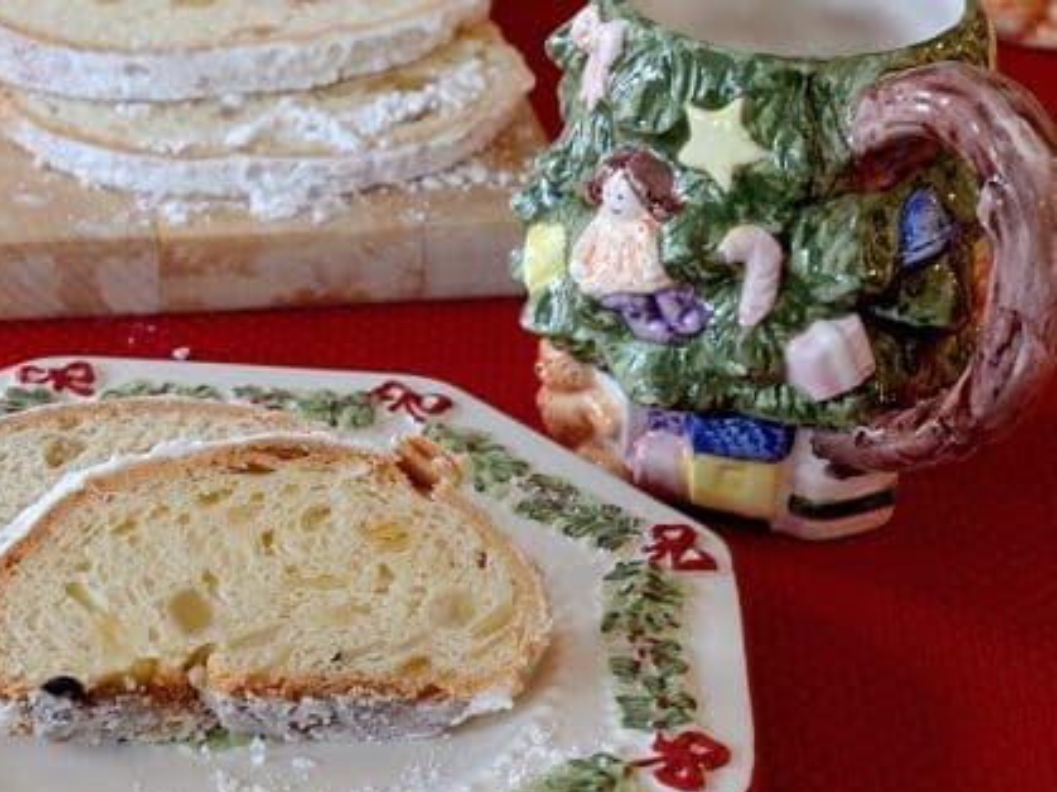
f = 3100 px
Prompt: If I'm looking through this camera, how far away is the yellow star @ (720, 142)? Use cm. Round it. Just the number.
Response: 62

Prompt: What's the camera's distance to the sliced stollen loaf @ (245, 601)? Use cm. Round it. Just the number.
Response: 60

